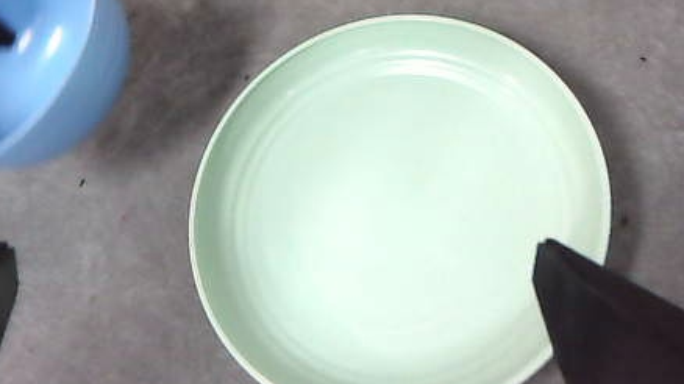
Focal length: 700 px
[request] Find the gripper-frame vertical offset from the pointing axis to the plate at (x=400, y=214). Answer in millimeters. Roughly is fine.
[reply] Down: 108 millimeters
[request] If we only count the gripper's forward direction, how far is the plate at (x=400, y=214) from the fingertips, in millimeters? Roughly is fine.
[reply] 197 millimeters
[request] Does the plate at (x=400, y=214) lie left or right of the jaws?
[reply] Right
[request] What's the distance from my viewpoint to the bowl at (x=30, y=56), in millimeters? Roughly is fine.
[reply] 447 millimeters
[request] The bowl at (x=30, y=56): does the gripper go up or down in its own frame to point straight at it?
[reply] Down
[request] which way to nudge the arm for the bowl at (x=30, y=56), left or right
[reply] Left
